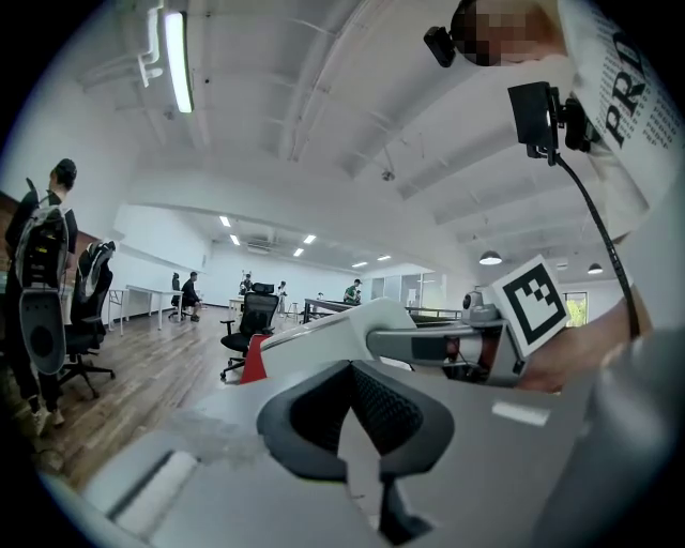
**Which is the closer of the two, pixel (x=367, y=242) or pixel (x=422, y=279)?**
Pixel (x=367, y=242)

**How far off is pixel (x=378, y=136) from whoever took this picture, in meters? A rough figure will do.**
1.9 m

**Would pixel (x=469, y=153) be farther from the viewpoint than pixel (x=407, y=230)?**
No

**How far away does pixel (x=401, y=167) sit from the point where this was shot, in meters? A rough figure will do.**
2.6 m

